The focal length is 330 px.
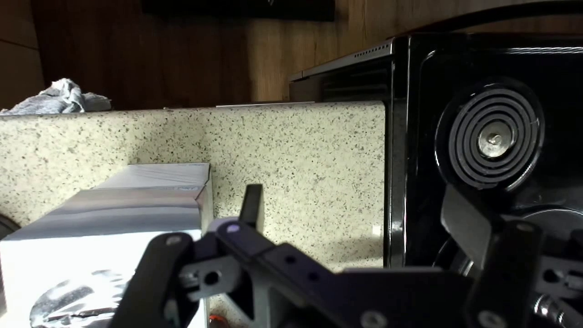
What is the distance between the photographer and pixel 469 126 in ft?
1.575

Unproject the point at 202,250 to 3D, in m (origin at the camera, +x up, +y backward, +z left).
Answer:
(-0.029, -0.112, 0.031)

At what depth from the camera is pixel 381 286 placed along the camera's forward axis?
3.55 inches

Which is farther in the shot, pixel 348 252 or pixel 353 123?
pixel 348 252

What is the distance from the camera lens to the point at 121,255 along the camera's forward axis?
222mm

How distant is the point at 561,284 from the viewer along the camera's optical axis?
11.4 cm

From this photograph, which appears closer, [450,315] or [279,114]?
[450,315]

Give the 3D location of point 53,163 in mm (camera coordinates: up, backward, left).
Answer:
(1, -437, 315)

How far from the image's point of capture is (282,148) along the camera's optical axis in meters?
0.493

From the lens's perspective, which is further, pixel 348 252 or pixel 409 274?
pixel 348 252

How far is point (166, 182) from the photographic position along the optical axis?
358 mm

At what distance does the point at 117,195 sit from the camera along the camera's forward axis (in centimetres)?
30.2

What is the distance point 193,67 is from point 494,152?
1039 mm

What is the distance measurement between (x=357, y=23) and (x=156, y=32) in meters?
0.747

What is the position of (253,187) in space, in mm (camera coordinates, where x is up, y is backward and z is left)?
(-10, -155, 19)

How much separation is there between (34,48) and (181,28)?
0.449 metres

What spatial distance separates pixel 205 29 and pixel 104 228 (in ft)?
3.703

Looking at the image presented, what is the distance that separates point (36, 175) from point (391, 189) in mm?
495

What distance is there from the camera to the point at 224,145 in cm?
47.6

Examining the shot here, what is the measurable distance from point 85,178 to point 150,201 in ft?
0.745

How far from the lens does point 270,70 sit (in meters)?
1.279

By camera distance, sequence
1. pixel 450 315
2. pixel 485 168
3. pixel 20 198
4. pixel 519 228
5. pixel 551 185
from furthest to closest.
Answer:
1. pixel 551 185
2. pixel 485 168
3. pixel 20 198
4. pixel 519 228
5. pixel 450 315

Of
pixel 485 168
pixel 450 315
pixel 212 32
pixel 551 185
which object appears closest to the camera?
pixel 450 315
